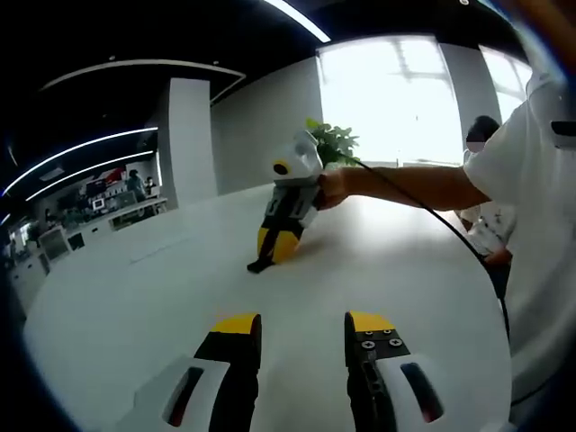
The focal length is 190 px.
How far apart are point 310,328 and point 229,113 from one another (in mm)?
3709

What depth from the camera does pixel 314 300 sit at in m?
0.184

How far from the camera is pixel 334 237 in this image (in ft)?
1.101

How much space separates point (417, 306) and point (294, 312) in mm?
122

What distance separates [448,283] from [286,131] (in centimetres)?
275.6

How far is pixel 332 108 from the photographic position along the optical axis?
6.908 ft

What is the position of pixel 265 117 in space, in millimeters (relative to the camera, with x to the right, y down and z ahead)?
(-473, -1674, 2588)

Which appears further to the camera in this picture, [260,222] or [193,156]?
[193,156]

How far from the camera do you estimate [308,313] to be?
16.7 cm

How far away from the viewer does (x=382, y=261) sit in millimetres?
239

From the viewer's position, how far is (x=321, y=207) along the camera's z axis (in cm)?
32.1

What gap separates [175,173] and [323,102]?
2238 mm

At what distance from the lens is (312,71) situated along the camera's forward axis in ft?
6.580

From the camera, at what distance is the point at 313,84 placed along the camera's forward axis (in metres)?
2.073

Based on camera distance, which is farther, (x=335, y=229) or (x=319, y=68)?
(x=319, y=68)

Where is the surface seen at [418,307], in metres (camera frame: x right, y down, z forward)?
(0.120, 0.080, 0.147)

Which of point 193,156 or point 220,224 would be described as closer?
point 220,224

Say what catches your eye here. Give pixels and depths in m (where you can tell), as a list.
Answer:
- potted plant [335,139]: 0.832 m
- table [162,297]: 0.187 m
- black cable [446,223]
